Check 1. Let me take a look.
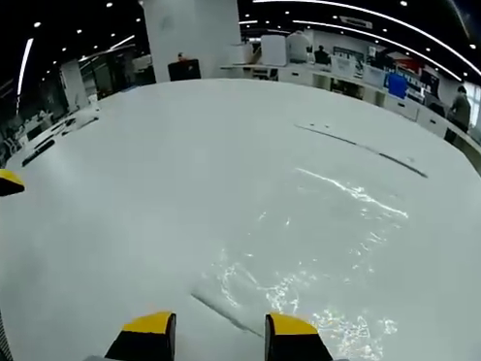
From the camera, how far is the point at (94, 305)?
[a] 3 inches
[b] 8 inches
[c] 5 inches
c
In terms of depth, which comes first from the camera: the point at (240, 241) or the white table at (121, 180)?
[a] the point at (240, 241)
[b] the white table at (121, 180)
a
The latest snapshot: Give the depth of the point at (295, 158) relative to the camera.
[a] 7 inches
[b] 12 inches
b
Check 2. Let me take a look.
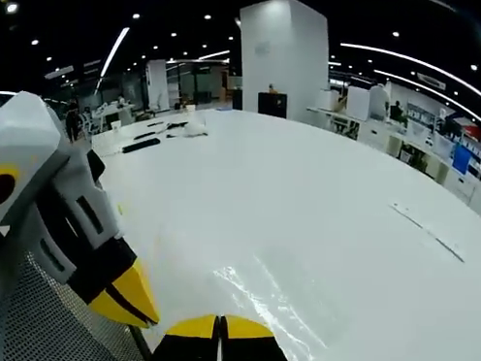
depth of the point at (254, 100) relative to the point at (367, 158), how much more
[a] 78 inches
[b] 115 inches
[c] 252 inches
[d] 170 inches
a
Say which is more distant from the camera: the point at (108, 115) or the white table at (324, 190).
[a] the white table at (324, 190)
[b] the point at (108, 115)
b
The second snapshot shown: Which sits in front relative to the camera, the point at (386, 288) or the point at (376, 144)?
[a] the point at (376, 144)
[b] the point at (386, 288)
b
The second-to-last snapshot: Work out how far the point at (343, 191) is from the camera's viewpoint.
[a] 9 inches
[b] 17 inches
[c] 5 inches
a
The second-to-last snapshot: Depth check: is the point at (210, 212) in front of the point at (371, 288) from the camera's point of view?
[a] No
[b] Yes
a
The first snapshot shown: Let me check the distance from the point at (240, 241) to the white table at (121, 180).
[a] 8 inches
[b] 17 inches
a
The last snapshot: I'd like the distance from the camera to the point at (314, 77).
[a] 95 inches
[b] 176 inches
a
